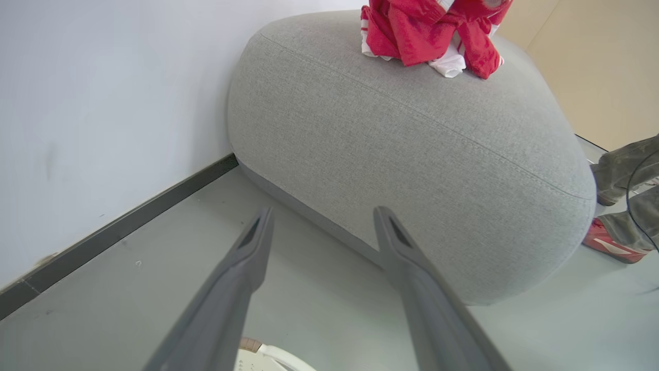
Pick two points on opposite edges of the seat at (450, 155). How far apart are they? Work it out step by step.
Physical size ≈ 49.4 cm
Edge pixels: (238, 61), (592, 218)
Size in pixels = √((592 - 238)² + (218 - 61)²) = 387 px
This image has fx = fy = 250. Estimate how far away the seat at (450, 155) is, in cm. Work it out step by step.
Distance = focal length · physical size / size in pixels = 250 · 49.4 / 387 = 31.9 cm
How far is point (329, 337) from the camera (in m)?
0.394
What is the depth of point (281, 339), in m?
0.374
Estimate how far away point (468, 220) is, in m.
0.303
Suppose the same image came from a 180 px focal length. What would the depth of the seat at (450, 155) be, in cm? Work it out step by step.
Distance = focal length · physical size / size in pixels = 180 · 49.4 / 387 = 23.0 cm
